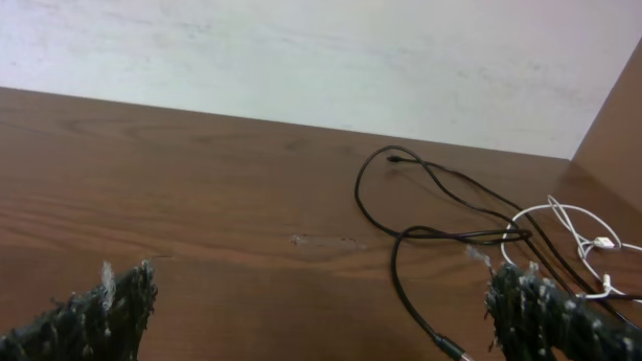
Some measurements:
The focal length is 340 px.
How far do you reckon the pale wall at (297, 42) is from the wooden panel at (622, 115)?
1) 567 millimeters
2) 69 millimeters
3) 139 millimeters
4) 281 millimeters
1
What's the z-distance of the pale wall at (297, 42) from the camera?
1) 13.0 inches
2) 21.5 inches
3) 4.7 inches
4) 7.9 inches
2
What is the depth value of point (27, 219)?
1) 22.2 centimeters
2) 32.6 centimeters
2
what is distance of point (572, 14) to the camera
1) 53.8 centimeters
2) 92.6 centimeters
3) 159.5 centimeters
1
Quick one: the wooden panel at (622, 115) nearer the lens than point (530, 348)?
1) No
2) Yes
1
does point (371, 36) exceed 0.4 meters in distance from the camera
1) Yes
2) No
1
